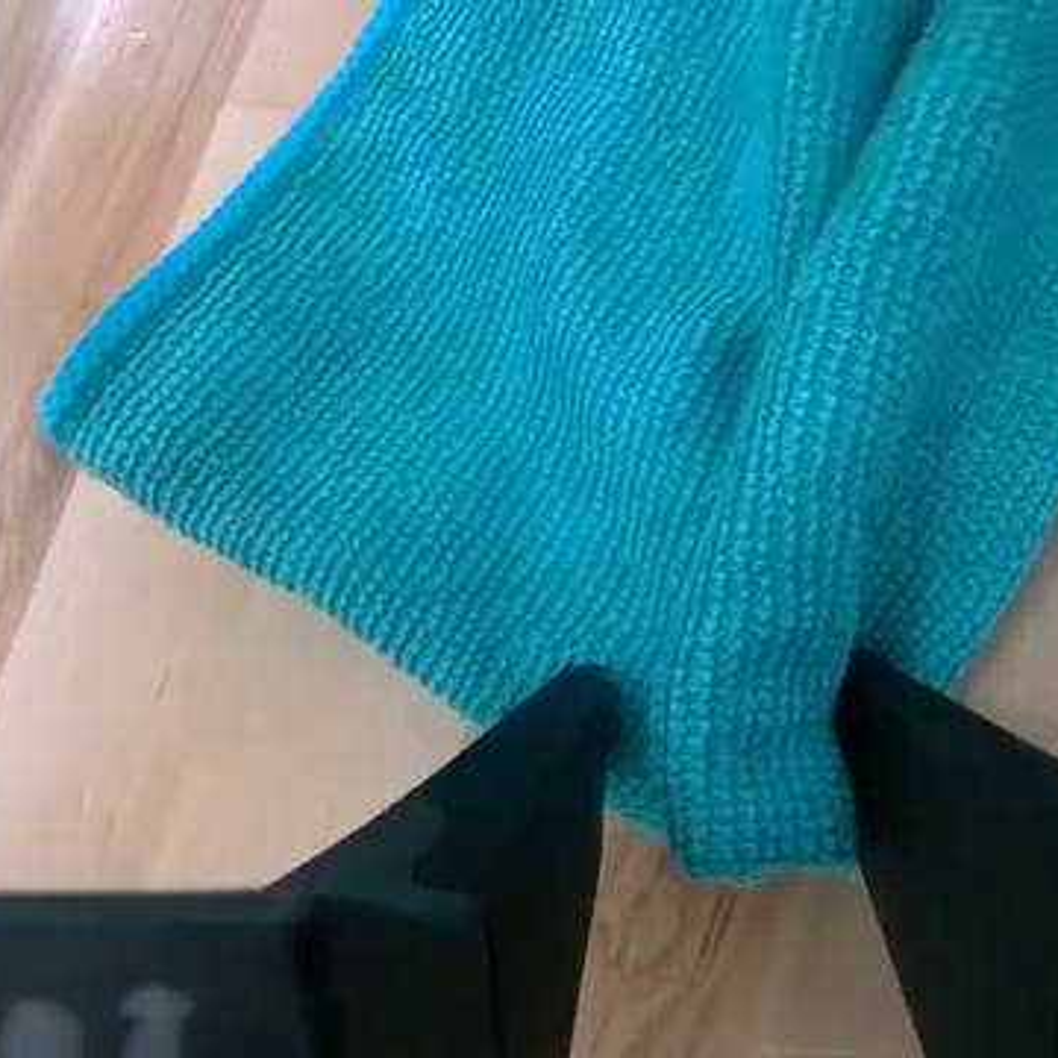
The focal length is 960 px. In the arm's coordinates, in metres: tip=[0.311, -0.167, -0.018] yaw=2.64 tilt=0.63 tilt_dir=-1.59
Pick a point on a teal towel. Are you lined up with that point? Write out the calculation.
Teal towel: pixel (650, 354)
Where the gripper would land if lowered vertically: (716, 705)
Offset right in the image ~ -0.006 m
Offset up in the image ~ 0.041 m
Image right, in the arm's axes = (cos(yaw), sin(yaw)) = (cos(2.64), sin(2.64)) = (-0.877, 0.481)
Image up, in the arm's axes = (-sin(yaw), cos(yaw)) = (-0.481, -0.877)
Move = offset right * image right + offset up * image up = -0.006 * (-0.877, 0.481) + 0.041 * (-0.481, -0.877) = (-0.014, -0.039) m
Target = tip + move = (0.311, -0.167) + (-0.014, -0.039) = (0.297, -0.206) m
Distance to move = sqrt((-0.014)**2 + (-0.039)**2) = 0.041 m
Lined up (within 0.02 m)? 0.041 >= 0.02, so no
